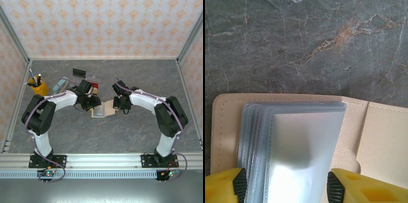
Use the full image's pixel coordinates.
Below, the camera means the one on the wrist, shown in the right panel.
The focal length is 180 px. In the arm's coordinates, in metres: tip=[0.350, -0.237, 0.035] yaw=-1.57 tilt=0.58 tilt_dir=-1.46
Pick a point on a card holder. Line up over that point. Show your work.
Card holder: at (396, 142)
Where the gripper would land: (279, 168)
Gap right in the image ≈ 0.087 m
Gap up in the image ≈ -0.004 m
Image right, in the arm's axes = (cos(yaw), sin(yaw)) = (cos(-1.57), sin(-1.57)) = (0.001, -1.000)
Image up, in the arm's axes = (-sin(yaw), cos(yaw)) = (1.000, 0.001)
Move = gap right × image right + gap up × image up = 0.087 × (0.001, -1.000) + (-0.004) × (1.000, 0.001) = (-0.004, -0.087) m
New position = tip + move = (0.350, -0.237) + (-0.004, -0.087) = (0.346, -0.324) m
Distance to move = √((-0.004)² + (-0.087)²) = 0.087 m
Lined up before moving (within 0.02 m)? 0.087 ≥ 0.02, so no
